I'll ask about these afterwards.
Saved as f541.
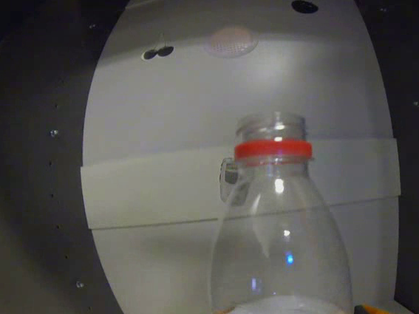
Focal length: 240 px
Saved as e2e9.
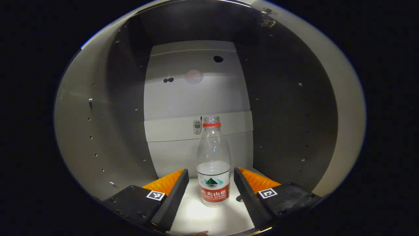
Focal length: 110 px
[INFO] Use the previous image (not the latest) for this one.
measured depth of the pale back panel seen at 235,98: 9 inches
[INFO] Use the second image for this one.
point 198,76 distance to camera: 13 inches
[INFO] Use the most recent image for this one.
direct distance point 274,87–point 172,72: 13 inches
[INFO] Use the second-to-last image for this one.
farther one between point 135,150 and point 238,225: point 135,150
